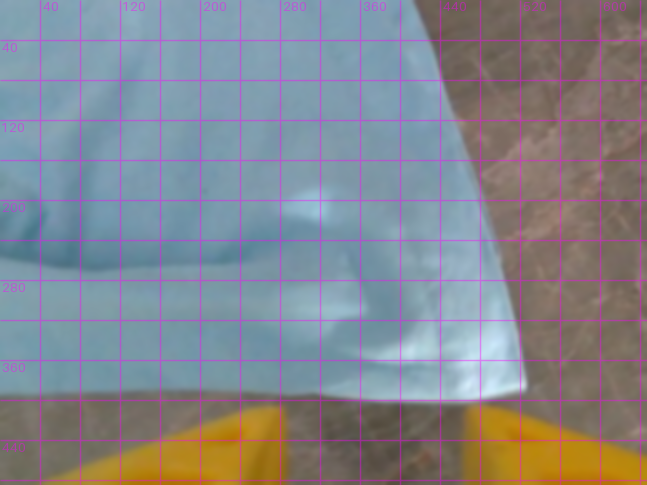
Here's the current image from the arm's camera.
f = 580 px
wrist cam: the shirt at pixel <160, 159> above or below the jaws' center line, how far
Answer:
Go 0.4 centimeters up.
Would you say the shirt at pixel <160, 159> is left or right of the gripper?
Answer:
Going by the photo, left.
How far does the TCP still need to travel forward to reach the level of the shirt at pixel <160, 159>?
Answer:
Around 11.2 centimeters to go.
